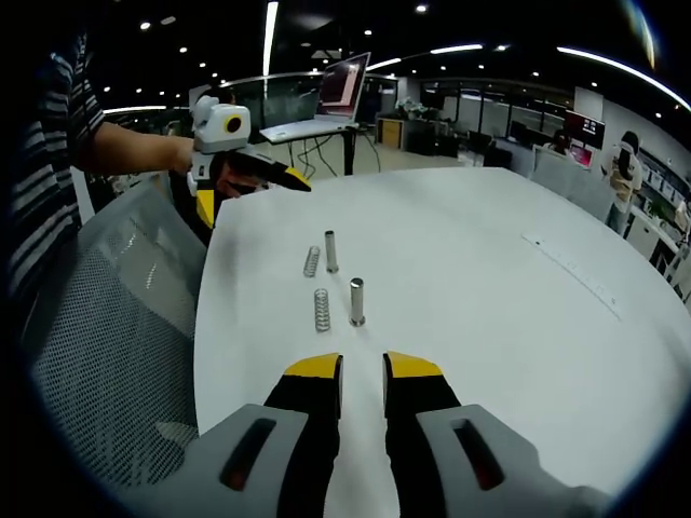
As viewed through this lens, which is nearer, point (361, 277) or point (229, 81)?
point (361, 277)

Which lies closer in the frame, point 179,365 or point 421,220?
point 179,365

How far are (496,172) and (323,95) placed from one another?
81.6 cm

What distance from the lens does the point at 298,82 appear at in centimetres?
402.2

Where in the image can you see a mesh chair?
(120,345)

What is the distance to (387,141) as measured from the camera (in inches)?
176.02

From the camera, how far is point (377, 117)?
174.76 inches

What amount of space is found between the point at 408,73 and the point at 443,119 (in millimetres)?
1451

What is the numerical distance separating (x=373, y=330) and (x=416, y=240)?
19.5 cm

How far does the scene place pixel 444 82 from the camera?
156.06 inches

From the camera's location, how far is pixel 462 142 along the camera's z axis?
426.5 centimetres

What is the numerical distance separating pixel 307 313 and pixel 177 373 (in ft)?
0.581

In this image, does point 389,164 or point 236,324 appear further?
point 389,164

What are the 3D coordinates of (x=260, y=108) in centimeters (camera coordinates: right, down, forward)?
(-212.4, -337.1, 410.5)

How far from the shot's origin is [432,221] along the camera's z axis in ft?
1.389

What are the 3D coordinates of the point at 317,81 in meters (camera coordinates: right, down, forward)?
(-0.835, -4.042, 4.112)

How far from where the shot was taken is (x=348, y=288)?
27.8 centimetres

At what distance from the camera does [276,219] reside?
43.6cm
